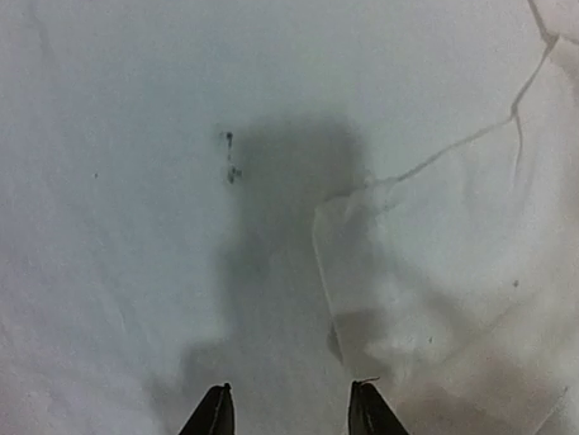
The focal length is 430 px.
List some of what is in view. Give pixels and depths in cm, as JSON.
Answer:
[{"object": "cloth", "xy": [133, 133], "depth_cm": 13.0}]

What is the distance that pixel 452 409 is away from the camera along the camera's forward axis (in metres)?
0.13

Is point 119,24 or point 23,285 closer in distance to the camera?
point 119,24

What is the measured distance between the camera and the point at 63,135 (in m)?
0.13

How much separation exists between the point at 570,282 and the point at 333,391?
8.6cm

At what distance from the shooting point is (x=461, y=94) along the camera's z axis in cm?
11.4

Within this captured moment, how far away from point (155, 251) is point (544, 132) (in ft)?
0.42

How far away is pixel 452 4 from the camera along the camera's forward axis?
4.31 inches

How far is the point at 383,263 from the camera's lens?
0.416 ft

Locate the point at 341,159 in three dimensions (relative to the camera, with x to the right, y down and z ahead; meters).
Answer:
(0.015, -0.017, 0.123)

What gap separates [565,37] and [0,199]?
207 millimetres

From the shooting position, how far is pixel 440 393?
13.3 centimetres

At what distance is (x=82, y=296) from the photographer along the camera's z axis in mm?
144

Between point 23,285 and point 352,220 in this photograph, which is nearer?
point 352,220

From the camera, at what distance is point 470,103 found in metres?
0.11

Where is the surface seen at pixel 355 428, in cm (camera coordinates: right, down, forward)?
(1.5, 4.8, 9.1)

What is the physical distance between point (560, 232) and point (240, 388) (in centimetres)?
11.7
